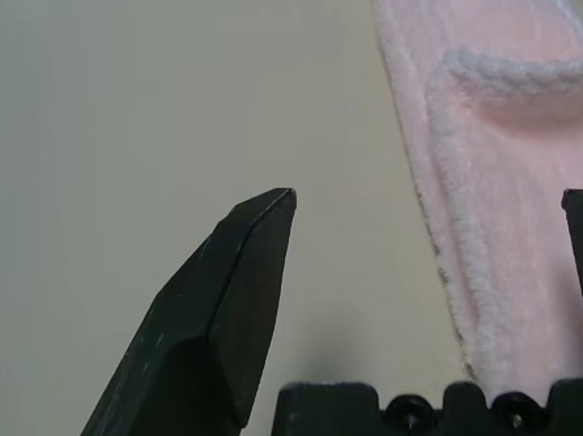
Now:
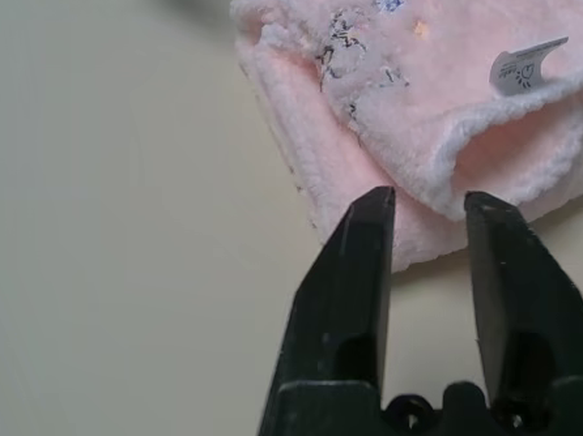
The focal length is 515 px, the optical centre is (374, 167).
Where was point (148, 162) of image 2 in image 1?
[232, 172]
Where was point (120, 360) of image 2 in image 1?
hidden
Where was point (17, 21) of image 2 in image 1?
[112, 4]
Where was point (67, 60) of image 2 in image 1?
[157, 50]
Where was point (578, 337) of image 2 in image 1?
on the gripper
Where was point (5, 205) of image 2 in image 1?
[77, 201]
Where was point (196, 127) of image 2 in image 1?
[286, 139]
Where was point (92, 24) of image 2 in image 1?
[186, 15]
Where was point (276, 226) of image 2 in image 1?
[366, 265]
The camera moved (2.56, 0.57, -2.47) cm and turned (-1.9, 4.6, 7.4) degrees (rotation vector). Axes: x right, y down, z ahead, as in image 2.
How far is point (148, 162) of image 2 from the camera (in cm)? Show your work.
Match in image 1: (232, 172)
Lens distortion: small
Without the rotation = (232, 172) rotated by (1.9, -4.6, -7.4) degrees = (187, 176)
Disparity in x = 187 − 148 = 39 px
Pixels from centre = 187 − 374 = -187 px
Depth = (focal length × move right − pixels from centre × move ahead) / disparity = (515 × 2.56 − (-187) × (-2.47)) / 39 = (1318.4 − 461.89) / 39 = 856.51 / 39 = 22.0 cm
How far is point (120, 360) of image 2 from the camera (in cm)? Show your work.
Match in image 1: hidden, so can't triangulate
Depth ≈ 16.0 cm
